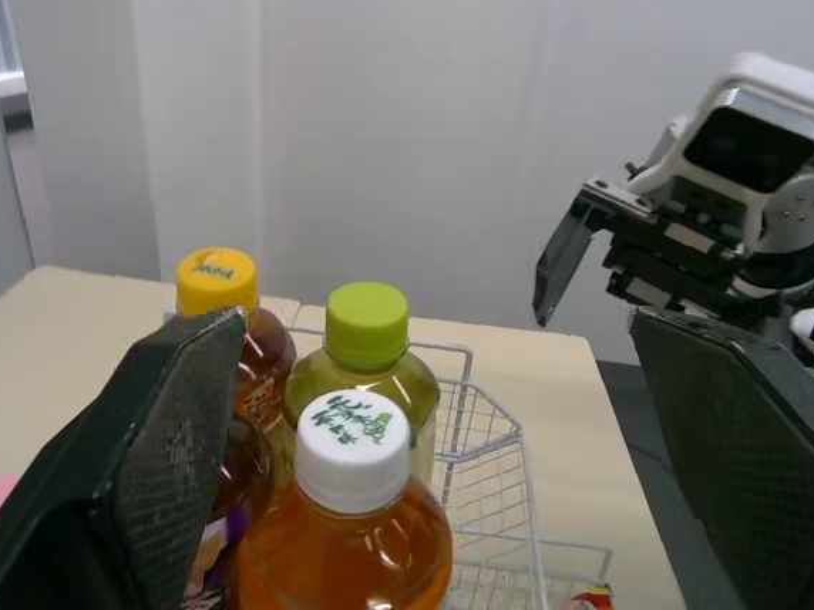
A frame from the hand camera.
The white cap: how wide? ~2.9 cm
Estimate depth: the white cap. ~13.7 cm
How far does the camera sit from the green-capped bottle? ~19.2 cm
